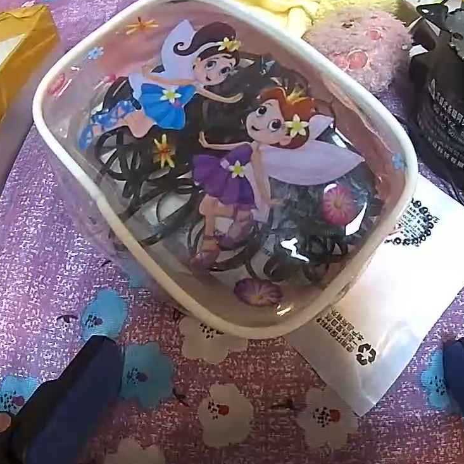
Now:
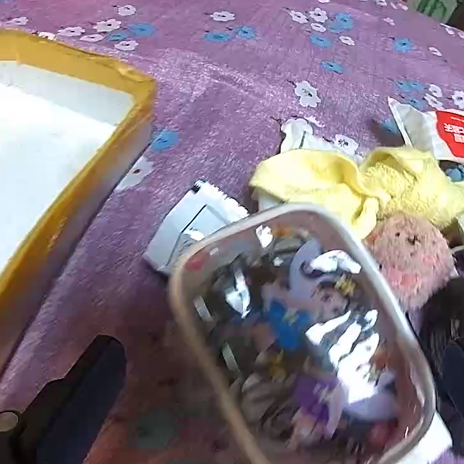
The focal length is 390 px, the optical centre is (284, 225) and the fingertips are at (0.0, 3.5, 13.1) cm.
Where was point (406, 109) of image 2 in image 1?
out of view
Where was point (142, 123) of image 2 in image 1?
[45, 45]
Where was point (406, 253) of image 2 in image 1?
[345, 36]
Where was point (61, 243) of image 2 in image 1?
out of view
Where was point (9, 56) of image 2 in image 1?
out of view
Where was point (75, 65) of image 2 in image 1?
out of view
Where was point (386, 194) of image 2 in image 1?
[310, 1]
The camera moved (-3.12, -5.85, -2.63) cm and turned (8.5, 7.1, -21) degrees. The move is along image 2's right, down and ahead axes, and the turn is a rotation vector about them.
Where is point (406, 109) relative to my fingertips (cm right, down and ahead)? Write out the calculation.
Match in image 1: out of view, so can't triangulate
Depth by eye ~ 25.9 cm
Right of the camera ~ 8.7 cm
Down from the camera ~ -8.3 cm
From the fingertips = (right, down, depth) - fingertips = (8.7, -8.3, 25.9) - (0.0, 3.5, 13.1) = (8.7, -11.8, 12.8) cm
If I closed now, would that point be between the fingertips? no
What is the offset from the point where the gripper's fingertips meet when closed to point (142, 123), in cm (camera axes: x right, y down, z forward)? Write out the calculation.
Match in image 1: (45, 45)
Lens distortion: too large to triangulate
Depth by eye ~ 18.2 cm
Right of the camera ~ -7.2 cm
Down from the camera ~ -5.1 cm
From the fingertips = (right, down, depth) - fingertips = (-7.2, -5.1, 18.2) - (0.0, 3.5, 13.1) = (-7.2, -8.6, 5.1) cm
If I closed now, would that point be between the fingertips? no
